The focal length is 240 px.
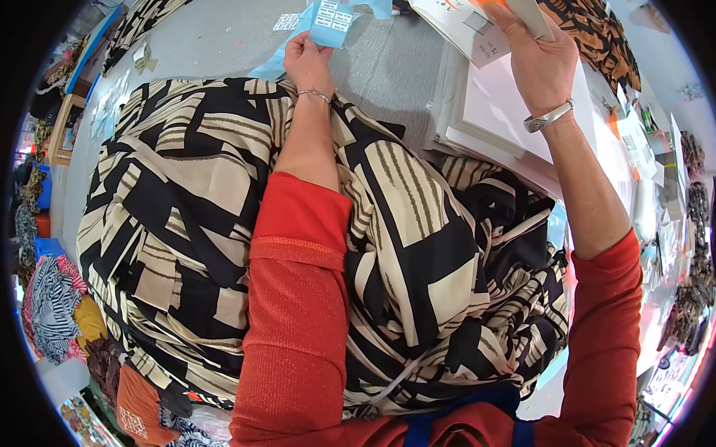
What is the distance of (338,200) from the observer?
23.7cm

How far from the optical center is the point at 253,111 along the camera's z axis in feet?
0.81

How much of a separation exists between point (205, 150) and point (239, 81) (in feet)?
0.41

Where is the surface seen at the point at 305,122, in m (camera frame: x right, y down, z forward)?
(-0.061, -0.116, 0.250)

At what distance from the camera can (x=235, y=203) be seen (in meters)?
0.21

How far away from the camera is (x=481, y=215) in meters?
0.26

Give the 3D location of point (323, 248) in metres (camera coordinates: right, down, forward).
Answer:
(-0.032, 0.023, 0.217)

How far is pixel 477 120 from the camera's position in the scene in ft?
0.66

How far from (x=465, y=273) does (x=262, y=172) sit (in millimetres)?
235

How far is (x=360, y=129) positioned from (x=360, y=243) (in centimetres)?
14.3

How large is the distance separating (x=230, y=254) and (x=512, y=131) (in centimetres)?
32.1

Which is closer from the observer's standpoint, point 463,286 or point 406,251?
point 463,286

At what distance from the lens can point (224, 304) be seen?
7.73 inches

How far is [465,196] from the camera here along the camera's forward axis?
28.0cm

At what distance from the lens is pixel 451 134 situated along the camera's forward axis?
9.08 inches

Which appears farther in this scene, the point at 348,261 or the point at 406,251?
the point at 348,261

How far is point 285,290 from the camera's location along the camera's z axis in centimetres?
18.4

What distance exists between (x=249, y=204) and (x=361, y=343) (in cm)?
19.0

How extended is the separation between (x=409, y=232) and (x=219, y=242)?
0.18 meters

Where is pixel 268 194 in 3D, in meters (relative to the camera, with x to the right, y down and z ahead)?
(-0.090, -0.029, 0.224)
